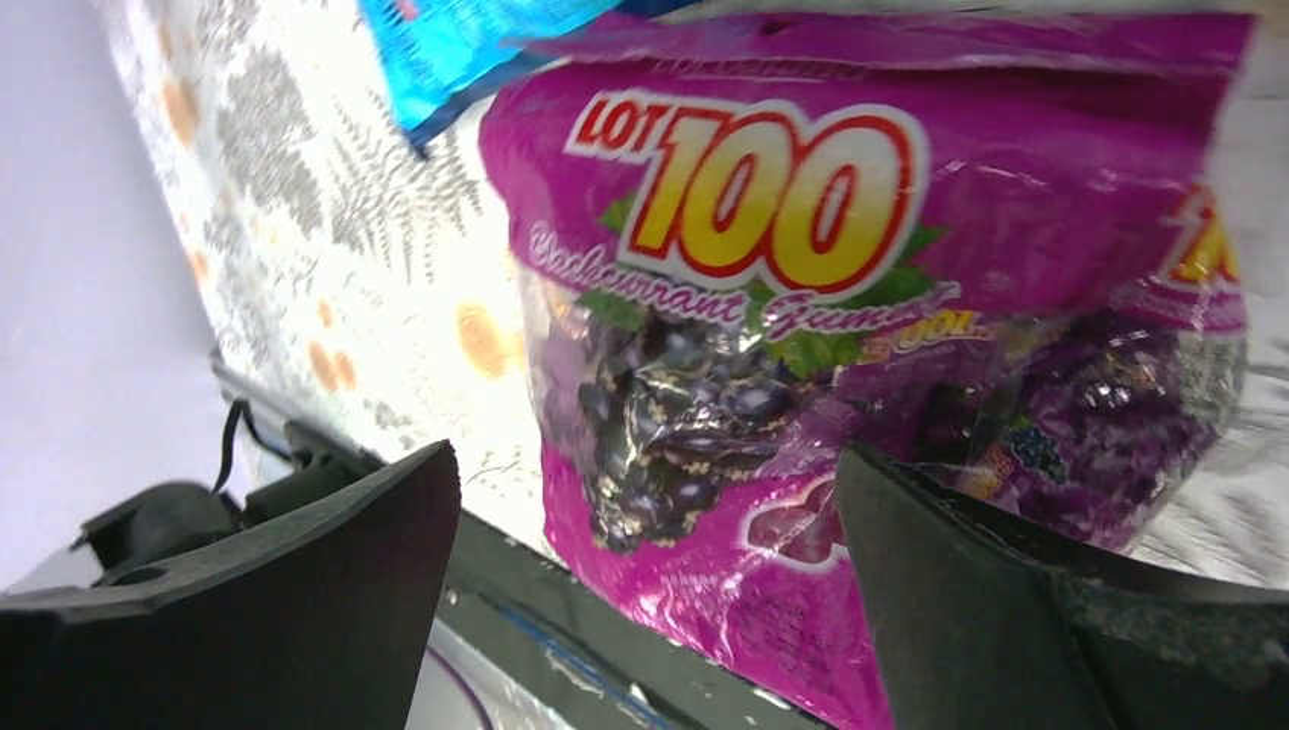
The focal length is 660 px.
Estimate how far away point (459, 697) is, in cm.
48.5
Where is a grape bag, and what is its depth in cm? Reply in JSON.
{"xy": [870, 234], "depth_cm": 10.7}
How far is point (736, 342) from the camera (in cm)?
12.5
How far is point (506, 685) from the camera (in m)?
0.423
